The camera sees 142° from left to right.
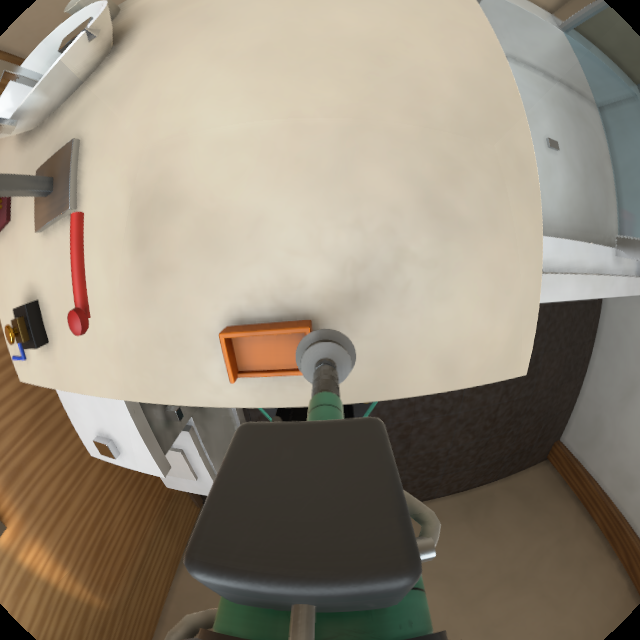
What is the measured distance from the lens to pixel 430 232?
22.4cm

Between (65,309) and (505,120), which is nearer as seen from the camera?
(505,120)

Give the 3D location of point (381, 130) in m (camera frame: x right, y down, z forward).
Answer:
(0.059, -0.182, 0.196)

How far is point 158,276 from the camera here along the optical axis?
24.2 cm

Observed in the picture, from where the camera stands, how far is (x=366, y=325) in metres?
0.253

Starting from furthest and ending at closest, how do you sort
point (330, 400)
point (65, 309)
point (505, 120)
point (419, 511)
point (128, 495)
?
point (128, 495) > point (65, 309) > point (505, 120) > point (330, 400) > point (419, 511)

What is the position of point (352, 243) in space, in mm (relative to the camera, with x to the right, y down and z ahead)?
(30, -71, 230)

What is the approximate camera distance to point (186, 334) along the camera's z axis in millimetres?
260

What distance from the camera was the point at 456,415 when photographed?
1.295 m

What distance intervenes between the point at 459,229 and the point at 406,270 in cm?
7.3

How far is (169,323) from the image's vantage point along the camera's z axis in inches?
10.13

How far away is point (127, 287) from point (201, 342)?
4.66 inches

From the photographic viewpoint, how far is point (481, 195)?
210mm

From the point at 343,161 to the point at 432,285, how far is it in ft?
0.486

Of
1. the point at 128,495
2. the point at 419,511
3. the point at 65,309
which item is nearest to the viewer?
the point at 419,511

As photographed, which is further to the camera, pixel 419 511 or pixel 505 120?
pixel 505 120

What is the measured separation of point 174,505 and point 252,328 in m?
1.929

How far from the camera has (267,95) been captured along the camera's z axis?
18.5 centimetres

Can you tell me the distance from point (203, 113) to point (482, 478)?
2.441m

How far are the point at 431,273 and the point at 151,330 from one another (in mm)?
316

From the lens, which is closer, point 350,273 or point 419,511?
point 419,511

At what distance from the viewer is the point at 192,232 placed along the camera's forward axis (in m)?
0.228

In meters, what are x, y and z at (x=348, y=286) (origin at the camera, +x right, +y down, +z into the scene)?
(0.027, -0.032, 0.242)
